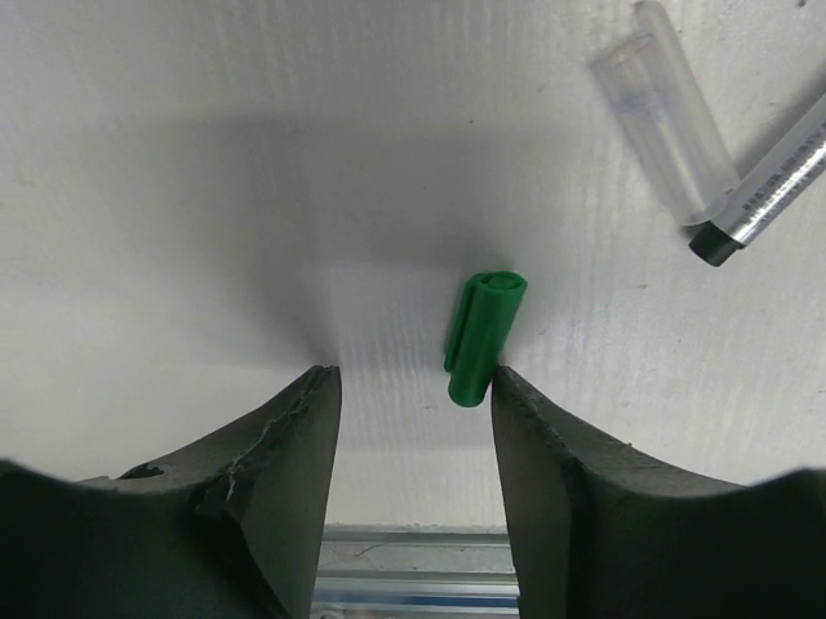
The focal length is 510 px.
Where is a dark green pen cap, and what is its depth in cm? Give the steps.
Position in the image: (484, 333)
Edge pixels: (450, 325), (503, 345)
Size in pixels = √((503 − 450)² + (345 − 325)²) = 57 px
Real size ≈ 1.6 cm
Depth = focal length × real size / size in pixels = 510 × 1.6 / 57 = 14.3 cm
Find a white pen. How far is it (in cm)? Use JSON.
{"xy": [775, 181], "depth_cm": 10.5}
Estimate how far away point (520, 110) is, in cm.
10.9
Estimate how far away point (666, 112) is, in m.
0.103
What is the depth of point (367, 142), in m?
0.116
